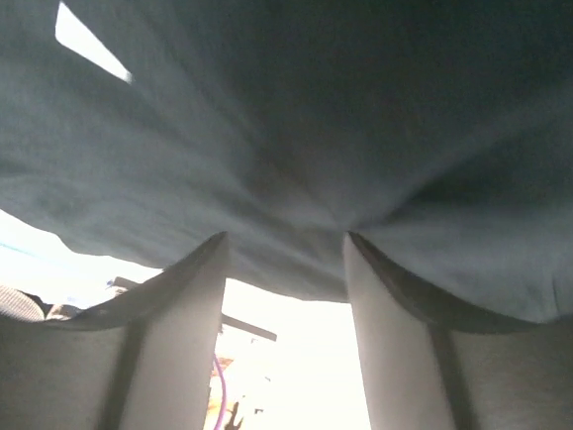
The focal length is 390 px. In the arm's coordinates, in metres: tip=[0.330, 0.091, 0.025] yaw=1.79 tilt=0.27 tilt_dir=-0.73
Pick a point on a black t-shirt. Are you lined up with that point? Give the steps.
Black t-shirt: pixel (402, 100)
Going straight down, the gripper lands at: (288, 221)
Gap right in the picture ≈ 0.027 m
Gap up in the picture ≈ 0.075 m
Picture right, in the arm's axes = (cos(yaw), sin(yaw)) = (cos(1.79), sin(1.79)) = (-0.217, 0.976)
Picture up, in the arm's axes = (-sin(yaw), cos(yaw)) = (-0.976, -0.217)
Move = gap right * picture right + gap up * picture up = 0.027 * (-0.217, 0.976) + 0.075 * (-0.976, -0.217) = (-0.079, 0.010) m
Target = tip + move = (0.330, 0.091) + (-0.079, 0.010) = (0.251, 0.101) m
Distance to move = sqrt((-0.079)^2 + 0.010^2) = 0.080 m
Lined up (within 0.02 m)? 0.080 >= 0.02, so no
